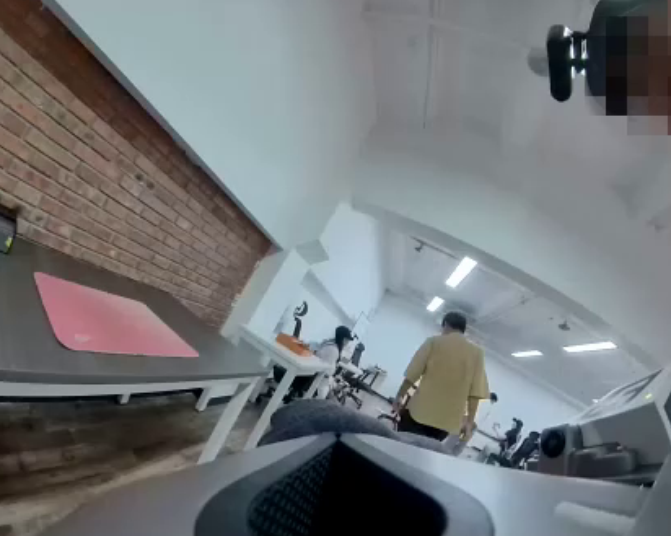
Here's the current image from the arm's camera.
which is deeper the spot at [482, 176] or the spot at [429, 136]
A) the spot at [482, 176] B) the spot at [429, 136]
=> B)
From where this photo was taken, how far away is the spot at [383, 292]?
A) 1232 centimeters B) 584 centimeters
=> B)
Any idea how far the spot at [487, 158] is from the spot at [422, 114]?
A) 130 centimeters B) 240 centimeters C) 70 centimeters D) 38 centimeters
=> C)
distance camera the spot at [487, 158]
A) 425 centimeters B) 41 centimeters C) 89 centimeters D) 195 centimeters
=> D)
